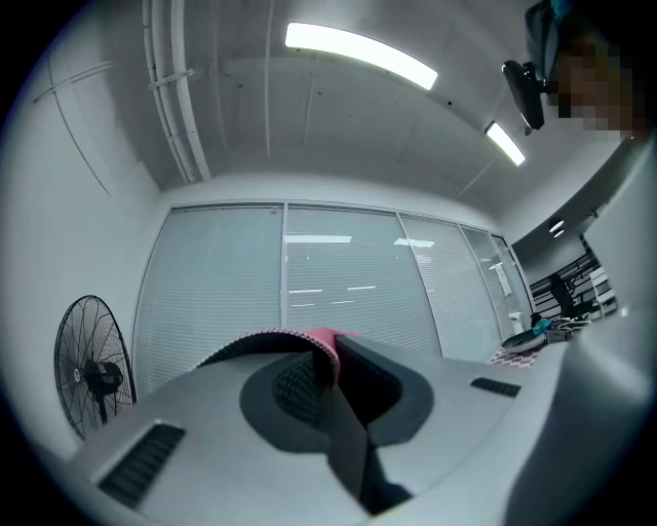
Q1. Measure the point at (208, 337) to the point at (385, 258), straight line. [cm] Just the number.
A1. 127.4

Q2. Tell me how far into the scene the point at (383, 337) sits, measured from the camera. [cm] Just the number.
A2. 88.2

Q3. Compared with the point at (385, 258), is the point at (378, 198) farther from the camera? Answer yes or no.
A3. yes

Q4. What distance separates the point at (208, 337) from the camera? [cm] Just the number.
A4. 67.7

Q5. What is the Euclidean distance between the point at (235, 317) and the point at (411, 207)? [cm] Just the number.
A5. 189.3

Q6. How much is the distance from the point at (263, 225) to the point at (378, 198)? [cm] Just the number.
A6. 113.2

